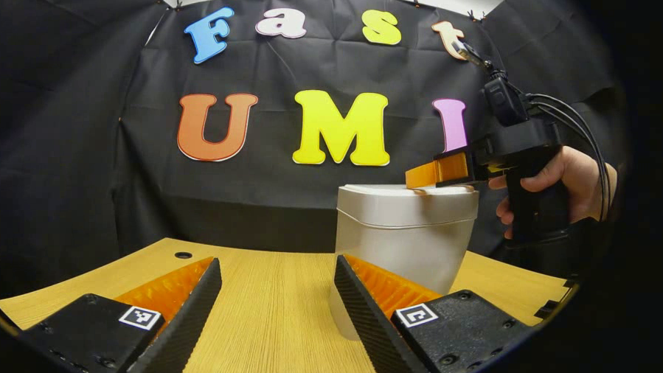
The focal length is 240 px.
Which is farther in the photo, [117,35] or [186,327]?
[117,35]

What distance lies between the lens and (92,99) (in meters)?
0.41

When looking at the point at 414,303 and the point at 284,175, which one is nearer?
the point at 414,303

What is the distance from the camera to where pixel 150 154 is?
2.074ft

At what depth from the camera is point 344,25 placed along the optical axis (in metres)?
0.77

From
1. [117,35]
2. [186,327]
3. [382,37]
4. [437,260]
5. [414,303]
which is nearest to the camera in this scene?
[186,327]

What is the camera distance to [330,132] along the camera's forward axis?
761 mm

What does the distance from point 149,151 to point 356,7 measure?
3.661 ft

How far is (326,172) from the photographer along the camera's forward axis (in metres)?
0.76

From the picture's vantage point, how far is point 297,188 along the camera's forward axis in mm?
745

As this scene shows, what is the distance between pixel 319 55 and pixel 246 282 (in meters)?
0.87

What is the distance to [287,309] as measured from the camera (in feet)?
1.29

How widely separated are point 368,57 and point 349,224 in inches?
30.91

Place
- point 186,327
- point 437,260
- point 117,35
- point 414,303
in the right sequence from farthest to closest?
point 117,35 > point 437,260 > point 414,303 > point 186,327

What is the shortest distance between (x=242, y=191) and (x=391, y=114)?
1.959ft

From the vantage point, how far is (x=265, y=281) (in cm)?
50.0

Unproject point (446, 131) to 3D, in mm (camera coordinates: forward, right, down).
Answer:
(806, 450, -218)

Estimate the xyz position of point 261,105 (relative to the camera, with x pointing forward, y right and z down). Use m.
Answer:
(0.730, -0.231, -0.315)

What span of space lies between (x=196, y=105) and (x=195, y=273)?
79.7 centimetres

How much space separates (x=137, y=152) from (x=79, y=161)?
23.3cm

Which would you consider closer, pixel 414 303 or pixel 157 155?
pixel 414 303

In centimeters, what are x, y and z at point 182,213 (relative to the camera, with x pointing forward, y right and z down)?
(68.2, -49.7, 11.8)

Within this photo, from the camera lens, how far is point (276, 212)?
73.4 centimetres
